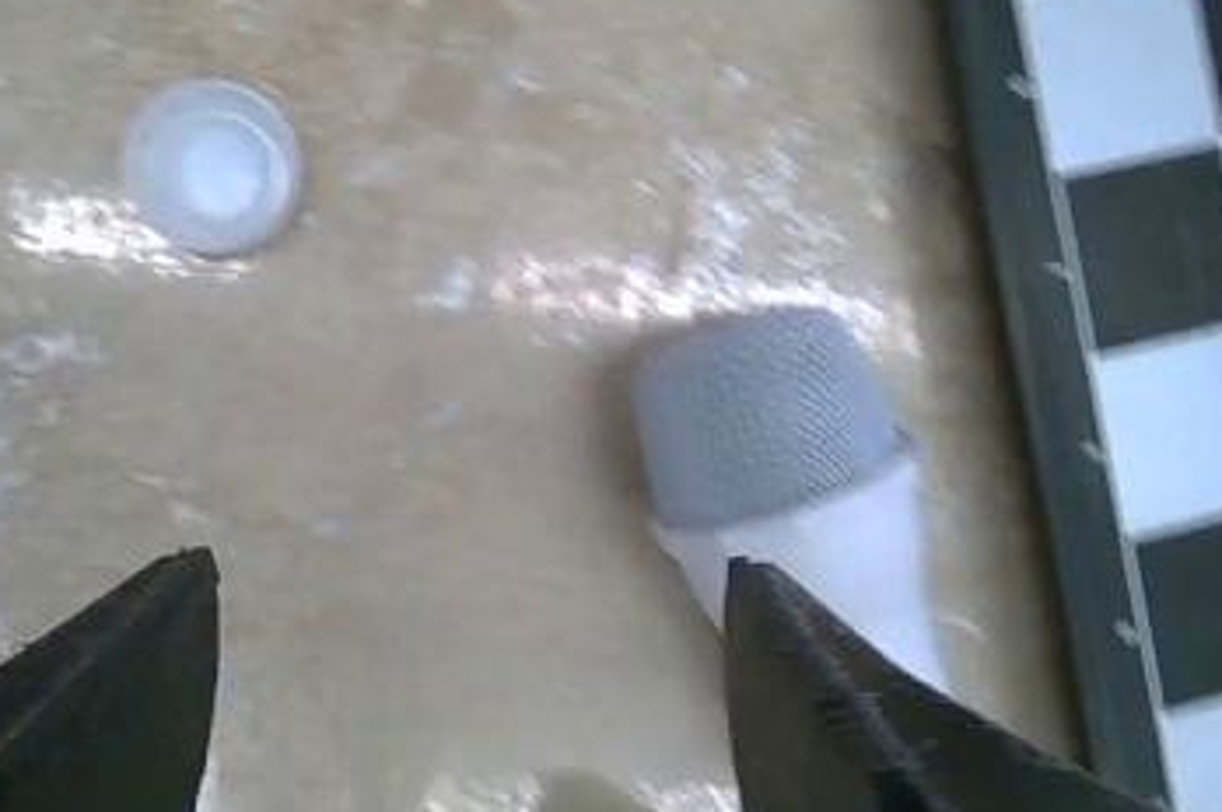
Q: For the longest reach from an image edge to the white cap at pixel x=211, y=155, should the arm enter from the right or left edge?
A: Right.
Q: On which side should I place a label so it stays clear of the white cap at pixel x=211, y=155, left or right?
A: Right.
